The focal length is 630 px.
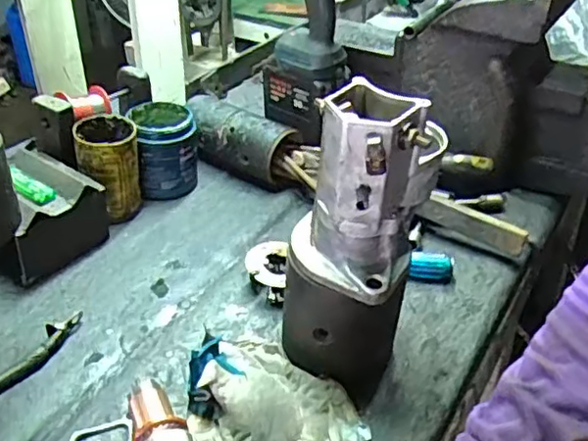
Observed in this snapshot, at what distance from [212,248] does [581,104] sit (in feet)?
1.588

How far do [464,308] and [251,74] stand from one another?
0.637 m

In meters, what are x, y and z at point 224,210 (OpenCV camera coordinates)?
(-0.090, -0.013, 0.819)

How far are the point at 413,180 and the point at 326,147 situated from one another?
0.298ft

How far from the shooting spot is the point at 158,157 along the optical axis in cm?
79.9

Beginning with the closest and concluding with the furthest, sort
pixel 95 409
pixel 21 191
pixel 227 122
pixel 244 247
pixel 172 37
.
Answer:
pixel 95 409 < pixel 21 191 < pixel 244 247 < pixel 227 122 < pixel 172 37

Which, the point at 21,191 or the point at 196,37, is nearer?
the point at 21,191

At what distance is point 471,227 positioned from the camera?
2.496 feet

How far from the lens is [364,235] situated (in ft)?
1.728

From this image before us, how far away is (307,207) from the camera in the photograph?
2.802 feet

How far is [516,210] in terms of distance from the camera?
829 millimetres

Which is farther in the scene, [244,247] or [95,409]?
[244,247]

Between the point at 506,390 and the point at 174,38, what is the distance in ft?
2.939

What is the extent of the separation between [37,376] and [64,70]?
3.018ft

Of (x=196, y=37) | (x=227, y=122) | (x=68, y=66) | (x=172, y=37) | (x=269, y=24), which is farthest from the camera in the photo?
(x=196, y=37)

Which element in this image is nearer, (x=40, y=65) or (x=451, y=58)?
(x=451, y=58)

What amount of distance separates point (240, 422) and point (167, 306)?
0.615 ft

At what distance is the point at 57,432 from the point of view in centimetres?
54.8

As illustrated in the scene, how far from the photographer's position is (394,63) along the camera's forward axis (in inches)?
33.62

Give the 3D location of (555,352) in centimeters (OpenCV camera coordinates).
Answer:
(15.3, 7.7, 37.3)

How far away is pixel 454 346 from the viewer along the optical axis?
64.9 centimetres

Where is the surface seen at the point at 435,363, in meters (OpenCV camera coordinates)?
(0.140, 0.142, 0.631)

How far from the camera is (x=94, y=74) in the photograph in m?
2.596
